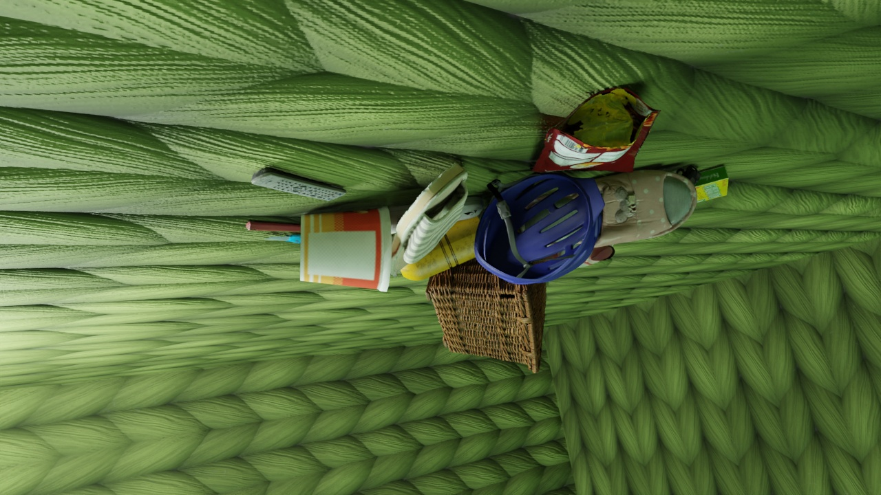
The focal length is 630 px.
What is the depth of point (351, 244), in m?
0.845
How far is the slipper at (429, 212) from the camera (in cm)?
87.9
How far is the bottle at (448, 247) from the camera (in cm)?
104.0
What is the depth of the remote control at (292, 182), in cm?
76.8
